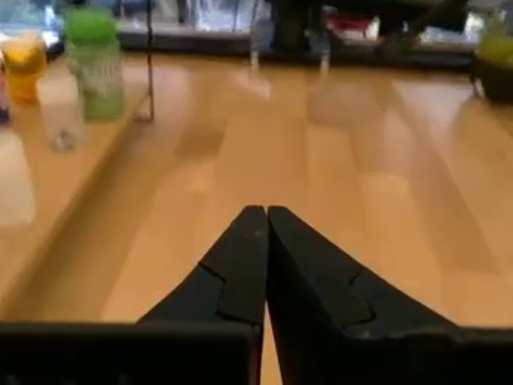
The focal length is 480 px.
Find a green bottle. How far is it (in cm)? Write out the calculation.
Location: (94, 60)
Edge pixels: (89, 7), (99, 121)
Span in pixels = sqrt((99 - 89)^2 + (121 - 7)^2) = 114 px
True span: about 11.0 cm
Distance from the camera = focal length * true span / span in pixels = 480 * 11.0 / 114 = 46.3 cm
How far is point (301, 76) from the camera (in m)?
0.703
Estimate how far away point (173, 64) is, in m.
0.739
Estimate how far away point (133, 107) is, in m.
0.503
